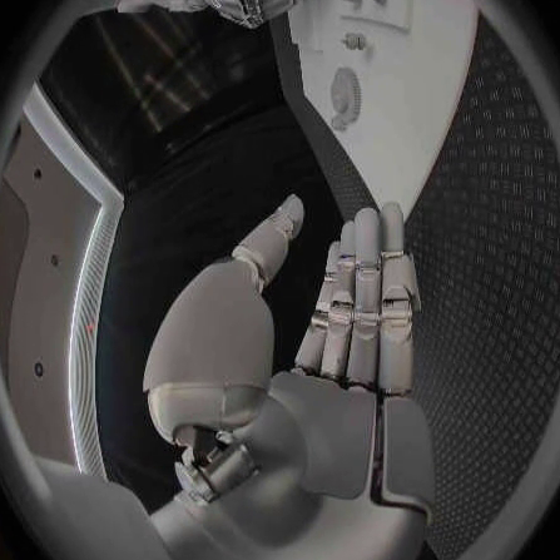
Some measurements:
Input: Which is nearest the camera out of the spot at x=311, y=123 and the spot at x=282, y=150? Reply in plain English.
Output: When the spot at x=311, y=123 and the spot at x=282, y=150 are compared by distance to the camera, the closer is the spot at x=311, y=123.
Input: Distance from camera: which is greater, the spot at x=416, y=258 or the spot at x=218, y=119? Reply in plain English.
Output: Out of the spot at x=416, y=258 and the spot at x=218, y=119, the one further from the camera is the spot at x=218, y=119.
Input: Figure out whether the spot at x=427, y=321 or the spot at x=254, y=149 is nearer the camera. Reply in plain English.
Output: Looking at the spot at x=254, y=149 and the spot at x=427, y=321, what sits nearer the lens is the spot at x=427, y=321.
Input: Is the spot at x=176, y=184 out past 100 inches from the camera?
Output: No
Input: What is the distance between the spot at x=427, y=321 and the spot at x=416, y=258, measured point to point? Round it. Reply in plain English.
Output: Measured in 3D, the distance from the spot at x=427, y=321 to the spot at x=416, y=258 is 2 inches.
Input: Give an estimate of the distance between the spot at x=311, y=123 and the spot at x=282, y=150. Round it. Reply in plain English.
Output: The real-world distance between the spot at x=311, y=123 and the spot at x=282, y=150 is approximately 28 inches.
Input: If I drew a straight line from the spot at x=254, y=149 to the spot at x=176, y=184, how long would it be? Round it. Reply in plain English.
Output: Taking depth into account, the spot at x=254, y=149 and the spot at x=176, y=184 are 27 inches apart.
